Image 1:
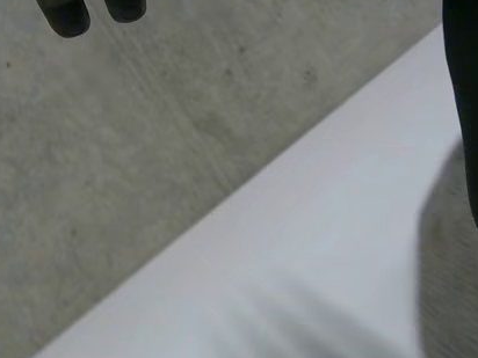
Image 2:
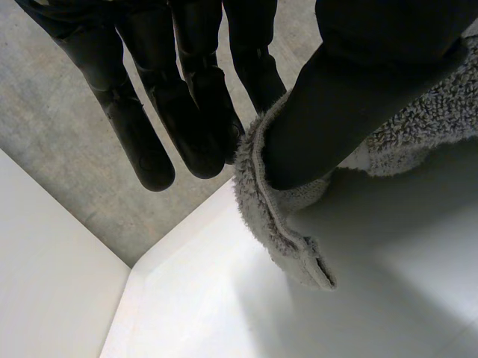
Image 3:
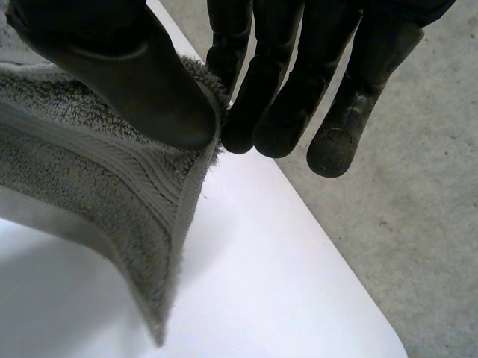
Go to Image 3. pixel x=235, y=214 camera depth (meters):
0.39
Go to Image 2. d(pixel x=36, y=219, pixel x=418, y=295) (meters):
0.55
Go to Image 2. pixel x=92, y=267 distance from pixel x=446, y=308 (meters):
0.54
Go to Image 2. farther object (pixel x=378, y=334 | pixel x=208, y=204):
pixel x=208, y=204
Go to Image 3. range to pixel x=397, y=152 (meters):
0.54
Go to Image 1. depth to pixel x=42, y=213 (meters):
0.61
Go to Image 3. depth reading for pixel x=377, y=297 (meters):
0.59
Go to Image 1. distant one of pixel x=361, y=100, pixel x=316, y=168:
pixel x=361, y=100
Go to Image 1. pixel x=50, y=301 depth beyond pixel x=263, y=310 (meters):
0.23
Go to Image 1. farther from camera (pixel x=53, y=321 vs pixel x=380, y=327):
pixel x=53, y=321
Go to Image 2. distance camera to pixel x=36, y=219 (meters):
0.49
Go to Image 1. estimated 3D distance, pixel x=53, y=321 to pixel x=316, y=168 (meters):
0.41
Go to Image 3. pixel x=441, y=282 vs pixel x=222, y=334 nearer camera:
pixel x=222, y=334
